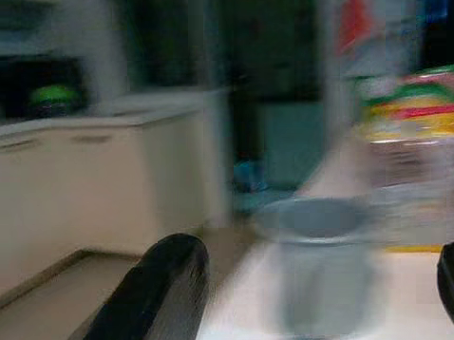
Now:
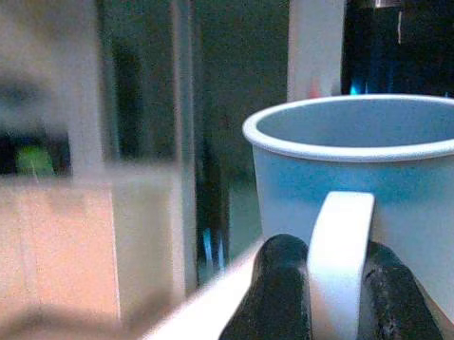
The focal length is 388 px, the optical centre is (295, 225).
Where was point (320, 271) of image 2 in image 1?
moved
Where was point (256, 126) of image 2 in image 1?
moved
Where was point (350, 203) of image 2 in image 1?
moved
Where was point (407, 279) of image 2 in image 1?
on the gripper
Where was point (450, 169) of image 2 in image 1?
moved
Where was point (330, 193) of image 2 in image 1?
moved
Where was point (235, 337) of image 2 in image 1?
on the gripper
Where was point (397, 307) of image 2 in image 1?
on the gripper
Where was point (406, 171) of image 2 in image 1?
moved
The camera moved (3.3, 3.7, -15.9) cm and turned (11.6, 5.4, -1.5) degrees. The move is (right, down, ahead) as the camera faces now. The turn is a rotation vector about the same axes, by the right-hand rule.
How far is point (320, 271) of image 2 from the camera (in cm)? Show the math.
In image 1: it moved, so can't triangulate
Depth by eye ≈ 8.0 cm
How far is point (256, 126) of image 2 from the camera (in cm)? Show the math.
In image 1: it moved, so can't triangulate
Depth by eye ≈ 13.5 cm
